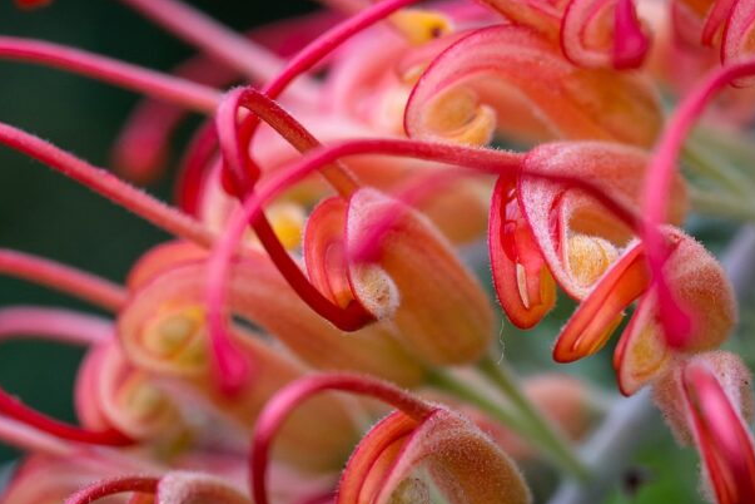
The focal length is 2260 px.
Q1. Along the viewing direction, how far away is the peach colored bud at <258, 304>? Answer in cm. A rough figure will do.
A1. Around 12 cm.

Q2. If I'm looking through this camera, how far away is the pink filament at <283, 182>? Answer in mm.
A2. Its depth is about 105 mm.

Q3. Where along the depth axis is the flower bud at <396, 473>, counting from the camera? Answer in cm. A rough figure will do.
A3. Approximately 10 cm.

